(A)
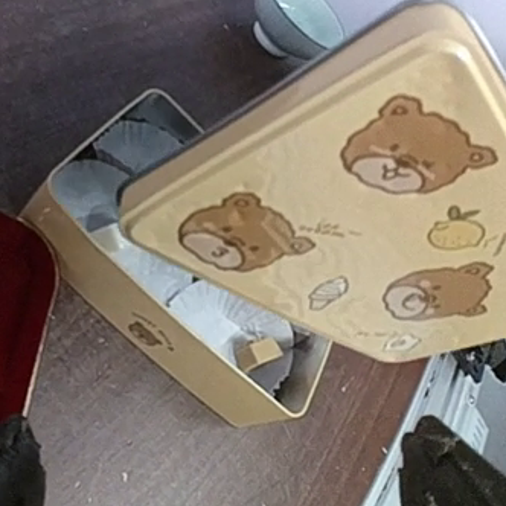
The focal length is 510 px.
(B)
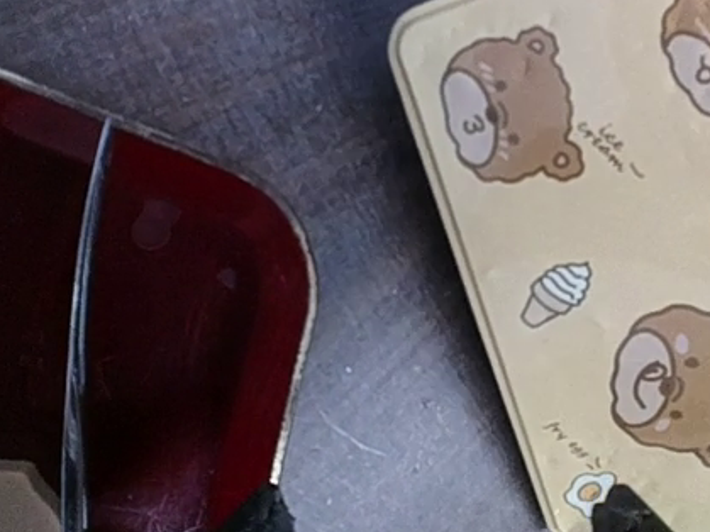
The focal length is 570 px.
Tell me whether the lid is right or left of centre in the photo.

Right.

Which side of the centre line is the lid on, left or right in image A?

Right.

